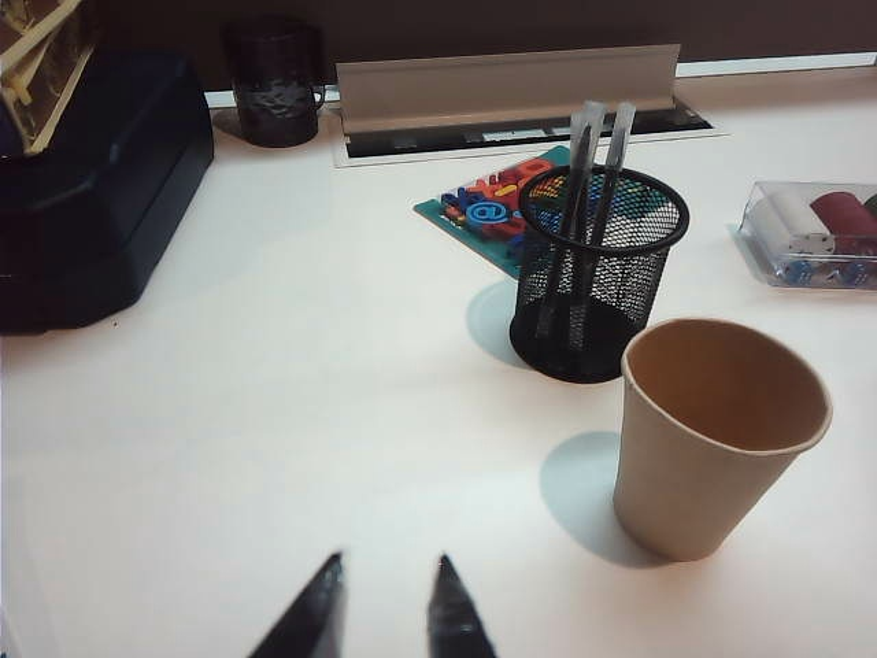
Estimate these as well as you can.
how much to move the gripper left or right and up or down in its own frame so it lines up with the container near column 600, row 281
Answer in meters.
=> right: 0.085 m, down: 0.054 m
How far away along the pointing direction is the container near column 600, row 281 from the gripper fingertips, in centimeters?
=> around 22.9 cm
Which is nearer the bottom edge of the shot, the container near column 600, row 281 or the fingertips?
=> the fingertips
